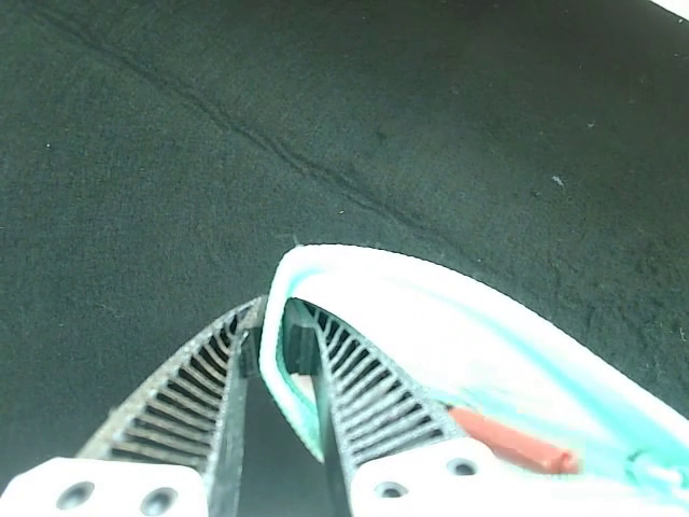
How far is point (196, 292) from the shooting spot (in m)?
0.202

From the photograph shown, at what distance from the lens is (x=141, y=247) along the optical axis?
20.9 centimetres

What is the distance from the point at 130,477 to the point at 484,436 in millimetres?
109

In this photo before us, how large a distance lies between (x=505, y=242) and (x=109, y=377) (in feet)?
0.574

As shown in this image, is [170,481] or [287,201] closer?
[170,481]

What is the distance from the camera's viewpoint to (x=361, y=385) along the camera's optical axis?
100 millimetres

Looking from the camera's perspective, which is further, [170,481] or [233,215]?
[233,215]

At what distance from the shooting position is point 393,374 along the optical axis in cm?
10.2

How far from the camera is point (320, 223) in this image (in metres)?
0.216

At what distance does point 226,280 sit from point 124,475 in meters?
0.138

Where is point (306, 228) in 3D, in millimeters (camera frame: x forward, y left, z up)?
(215, 17, 13)

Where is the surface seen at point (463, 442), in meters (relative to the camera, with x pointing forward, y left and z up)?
(0.079, -0.019, -0.030)

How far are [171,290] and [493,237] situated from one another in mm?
143

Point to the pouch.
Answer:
(431,312)

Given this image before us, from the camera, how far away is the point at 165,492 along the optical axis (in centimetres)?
6.9

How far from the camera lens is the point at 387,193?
22.5 cm

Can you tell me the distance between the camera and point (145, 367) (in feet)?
0.625

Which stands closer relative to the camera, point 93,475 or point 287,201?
point 93,475
